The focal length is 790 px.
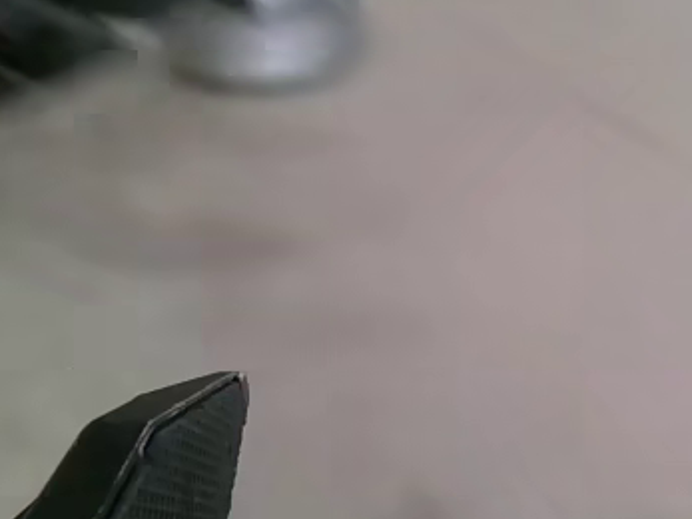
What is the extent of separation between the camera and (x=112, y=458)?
0.239 ft

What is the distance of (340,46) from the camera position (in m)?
0.38

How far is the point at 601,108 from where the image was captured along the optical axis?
1.066 ft

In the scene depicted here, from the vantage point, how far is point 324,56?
0.37 meters

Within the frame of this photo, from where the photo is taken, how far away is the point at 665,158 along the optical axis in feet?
0.95

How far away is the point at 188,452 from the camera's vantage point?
0.271ft
